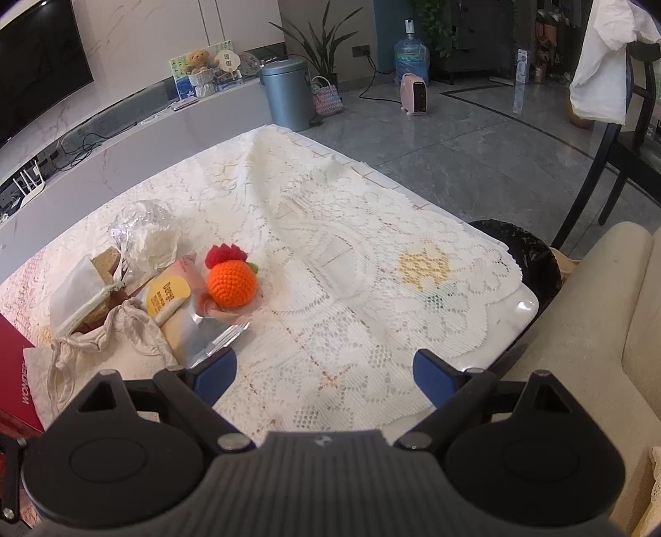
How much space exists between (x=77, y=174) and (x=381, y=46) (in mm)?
2214

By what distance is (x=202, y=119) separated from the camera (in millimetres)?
1384

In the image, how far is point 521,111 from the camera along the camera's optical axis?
1.610m

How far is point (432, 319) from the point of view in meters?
0.223

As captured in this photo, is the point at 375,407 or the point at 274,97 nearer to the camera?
the point at 375,407

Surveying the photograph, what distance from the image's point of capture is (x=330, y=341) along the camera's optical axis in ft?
0.730

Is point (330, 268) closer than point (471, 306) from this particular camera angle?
No

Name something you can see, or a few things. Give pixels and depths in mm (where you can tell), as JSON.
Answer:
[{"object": "crumpled clear plastic bag", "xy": [145, 236]}, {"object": "beige sofa", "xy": [599, 310]}, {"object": "orange ball", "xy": [231, 285], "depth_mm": 235}, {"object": "red box", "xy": [17, 372]}, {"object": "black bin", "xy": [521, 248], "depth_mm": 497}, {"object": "lace tablecloth", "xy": [351, 289]}]

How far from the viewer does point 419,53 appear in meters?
1.786

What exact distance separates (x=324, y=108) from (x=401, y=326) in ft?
5.549

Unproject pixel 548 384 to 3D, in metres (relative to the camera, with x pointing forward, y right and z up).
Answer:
(0.067, 0.062, -0.030)

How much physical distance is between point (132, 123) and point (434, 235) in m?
1.828

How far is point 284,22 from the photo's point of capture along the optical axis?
4.669 ft

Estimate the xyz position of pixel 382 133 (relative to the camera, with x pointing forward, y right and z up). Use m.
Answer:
(1.400, 0.275, 0.717)

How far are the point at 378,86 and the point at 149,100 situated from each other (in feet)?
5.388

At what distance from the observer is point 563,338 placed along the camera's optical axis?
0.742 feet

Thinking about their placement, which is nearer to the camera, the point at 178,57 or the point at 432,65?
the point at 178,57

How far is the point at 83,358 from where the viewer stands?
7.68 inches
